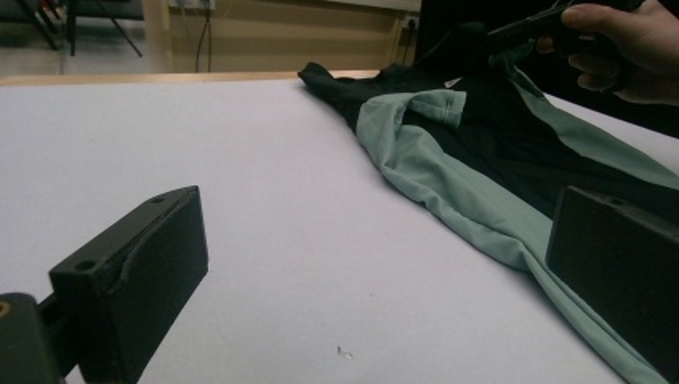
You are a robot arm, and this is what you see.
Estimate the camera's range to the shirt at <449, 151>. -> 303 mm
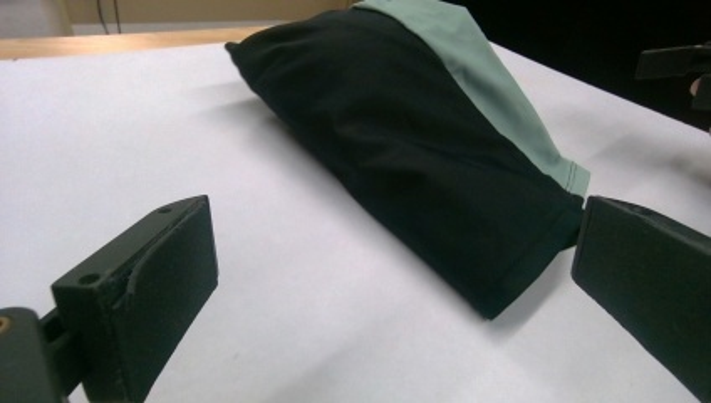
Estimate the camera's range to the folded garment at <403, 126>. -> 226 mm
